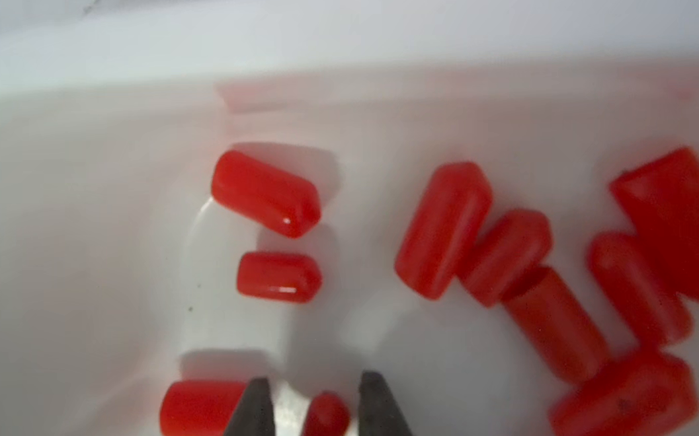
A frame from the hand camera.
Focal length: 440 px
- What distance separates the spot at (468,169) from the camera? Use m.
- 0.086 m.
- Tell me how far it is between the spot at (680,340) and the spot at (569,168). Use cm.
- 3.1 cm.
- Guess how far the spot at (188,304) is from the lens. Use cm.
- 11.0 cm.
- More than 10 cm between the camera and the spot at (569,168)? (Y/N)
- N.
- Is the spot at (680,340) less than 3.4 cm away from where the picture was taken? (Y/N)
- N.
